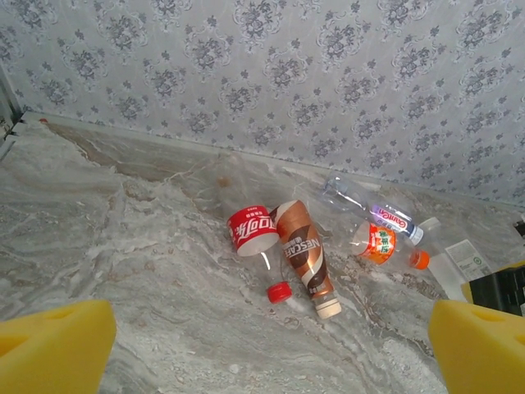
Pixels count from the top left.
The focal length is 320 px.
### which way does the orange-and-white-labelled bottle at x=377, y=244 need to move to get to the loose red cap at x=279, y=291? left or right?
left

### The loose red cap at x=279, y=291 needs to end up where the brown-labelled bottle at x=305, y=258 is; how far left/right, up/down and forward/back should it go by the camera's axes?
right 3.7 cm, up 3.5 cm and forward 3.1 cm

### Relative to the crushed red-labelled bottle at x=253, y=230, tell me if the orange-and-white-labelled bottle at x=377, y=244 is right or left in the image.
right

